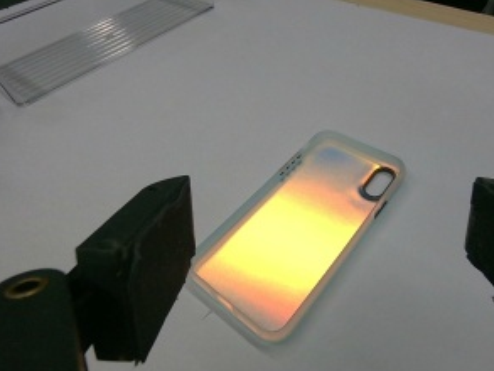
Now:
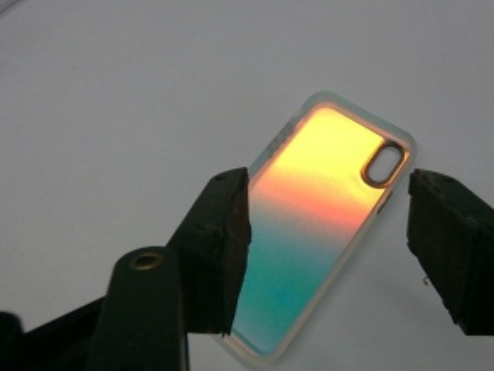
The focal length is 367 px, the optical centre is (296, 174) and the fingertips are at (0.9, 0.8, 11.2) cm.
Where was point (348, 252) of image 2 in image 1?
[349, 248]
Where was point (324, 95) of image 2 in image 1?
[327, 133]
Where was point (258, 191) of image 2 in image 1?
[269, 204]
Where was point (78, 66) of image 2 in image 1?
[125, 117]
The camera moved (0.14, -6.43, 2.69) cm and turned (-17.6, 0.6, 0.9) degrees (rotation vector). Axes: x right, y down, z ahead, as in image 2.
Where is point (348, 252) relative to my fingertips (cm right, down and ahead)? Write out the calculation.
In image 1: (349, 248)
Lens distortion: small
With the camera's turn undone = (349, 248) rotated by (17.6, -0.6, -0.9) degrees = (345, 133)
Disparity in y = 133 - 252 = -119 px
Pixels from centre = 133 - 174 = -41 px
Depth = (focal length * move down - pixels from centre * move ahead) / disparity = (367 * (-6.43) - (-41) * 2.69) / (-119) = (-2359.81 - (-110.29)) / (-119) = -2249.52 / (-119) = 18.9 cm
Right of the camera = (x - centre x) * depth / focal length = (348 - 296) * 18.9 / 367 = 2.7 cm
Down from the camera = (y - centre y) * depth / focal length = (252 - 174) * 18.9 / 367 = 4.0 cm
From the fingertips = (right, down, depth) - fingertips = (2.7, 4.0, 18.9) - (0.9, 0.8, 11.2) = (1.8, 3.2, 7.7) cm
Between the fingers? no
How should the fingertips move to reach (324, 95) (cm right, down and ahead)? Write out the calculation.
In image 1: (327, 133)
Lens distortion: small
With the camera's turn undone = (327, 133) rotated by (17.6, -0.6, -0.9) degrees = (324, 10)
Disparity in y = 10 - 95 = -85 px
Pixels from centre = 10 - 174 = -164 px
Depth = (focal length * move down - pixels from centre * move ahead) / disparity = (367 * (-6.43) - (-164) * 2.69) / (-85) = (-2359.81 - (-441.16)) / (-85) = -1918.65 / (-85) = 22.6 cm
Right of the camera = (x - centre x) * depth / focal length = (324 - 296) * 22.6 / 367 = 1.7 cm
Down from the camera = (y - centre y) * depth / focal length = (95 - 174) * 22.6 / 367 = -4.9 cm
From the fingertips = (right, down, depth) - fingertips = (1.7, -4.9, 22.6) - (0.9, 0.8, 11.2) = (0.8, -5.7, 11.4) cm
Between the fingers? no
